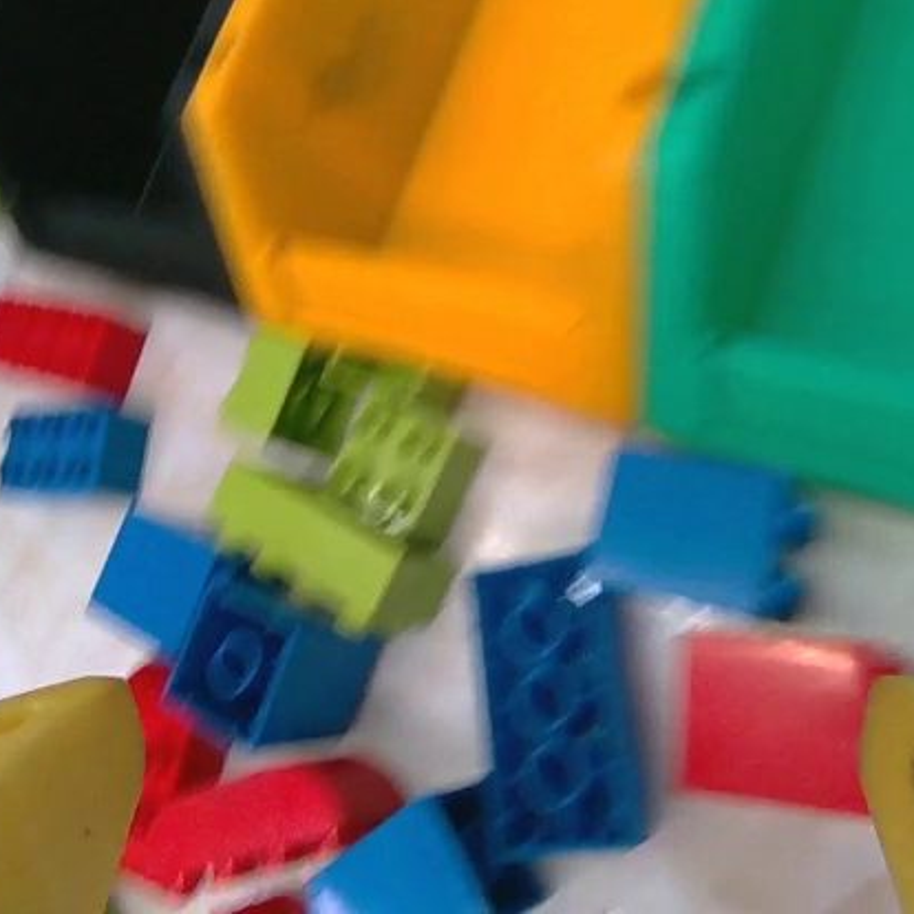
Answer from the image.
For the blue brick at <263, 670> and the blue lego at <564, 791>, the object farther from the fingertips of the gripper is the blue brick.
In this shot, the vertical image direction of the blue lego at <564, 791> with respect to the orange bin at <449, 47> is down.
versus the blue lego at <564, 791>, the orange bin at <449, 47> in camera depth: farther
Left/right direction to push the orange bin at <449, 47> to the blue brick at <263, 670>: left.
